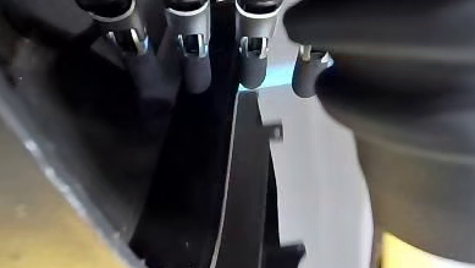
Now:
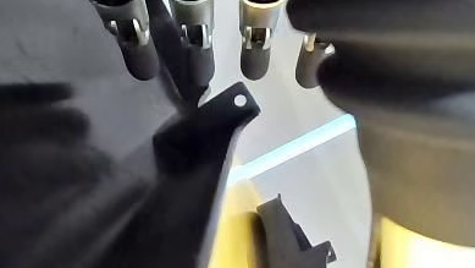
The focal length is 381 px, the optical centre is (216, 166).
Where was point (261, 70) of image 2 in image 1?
on the gripper
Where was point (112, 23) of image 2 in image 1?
on the gripper
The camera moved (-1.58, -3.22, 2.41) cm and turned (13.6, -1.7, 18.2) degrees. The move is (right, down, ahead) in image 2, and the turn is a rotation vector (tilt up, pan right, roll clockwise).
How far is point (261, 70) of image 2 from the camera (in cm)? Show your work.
In image 1: it moves with the camera, so can't triangulate
Estimated depth ≈ 16.3 cm
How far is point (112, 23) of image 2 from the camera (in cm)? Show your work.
In image 1: it moves with the camera, so can't triangulate
Estimated depth ≈ 12.4 cm
